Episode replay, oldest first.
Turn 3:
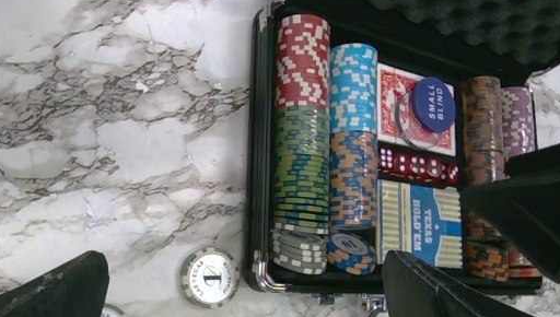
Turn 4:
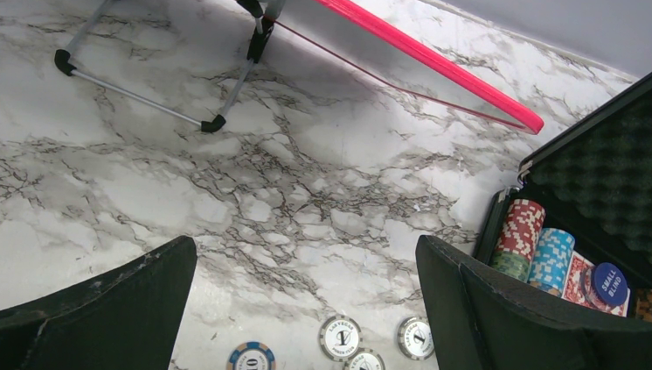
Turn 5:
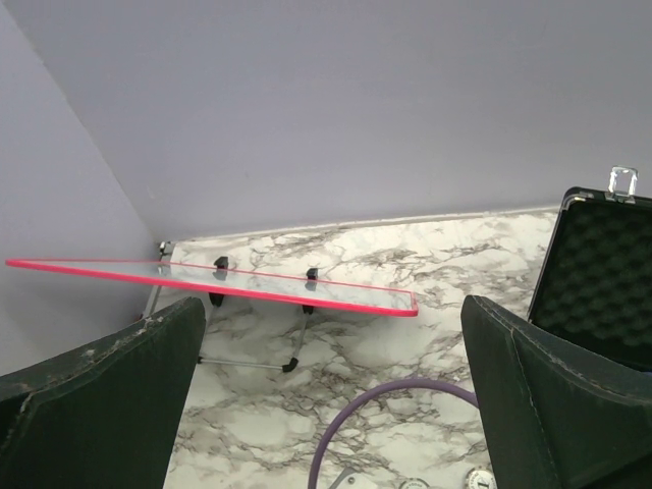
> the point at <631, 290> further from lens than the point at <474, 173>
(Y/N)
N
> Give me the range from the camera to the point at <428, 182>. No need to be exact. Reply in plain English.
Approximately 74 cm.
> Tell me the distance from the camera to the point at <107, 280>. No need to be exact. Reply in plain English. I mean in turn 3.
It's roughly 15 cm from the lens.
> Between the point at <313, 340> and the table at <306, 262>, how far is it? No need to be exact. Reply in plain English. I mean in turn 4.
7 cm
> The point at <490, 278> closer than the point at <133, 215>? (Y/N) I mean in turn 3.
N
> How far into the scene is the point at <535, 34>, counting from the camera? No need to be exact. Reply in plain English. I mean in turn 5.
The camera is 56 cm from the point at <535, 34>.
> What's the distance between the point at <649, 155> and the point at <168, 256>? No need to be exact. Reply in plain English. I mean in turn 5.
Just about 85 cm.
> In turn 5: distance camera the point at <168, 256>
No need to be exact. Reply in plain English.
About 83 cm.
